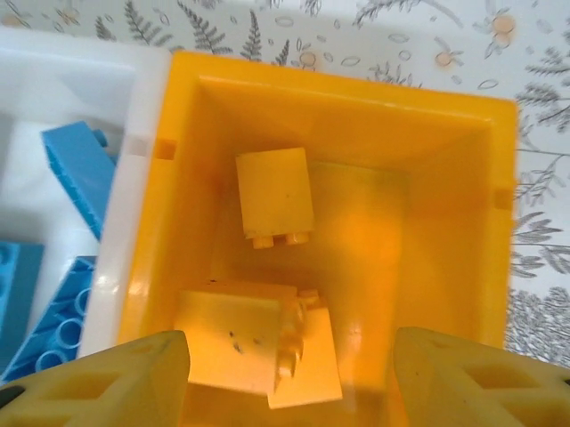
[request] If the robot picked up the orange-yellow container seen at <412, 173>, which horizontal direction would it need to carry it to reach the long blue plastic brick seen at <80, 162>?
[reply] left
[request] From the camera's view, does the gripper sit left or right of the white container seen at <60, 80>?
[reply] right
[request] which side of the image does the blue lego seen at <52, 344> need to move toward to line up with the gripper?
[reply] right
[request] To get to the white container seen at <60, 80>, what vertical direction in the photo does the blue lego seen at <52, 344> need to move in?
[reply] up
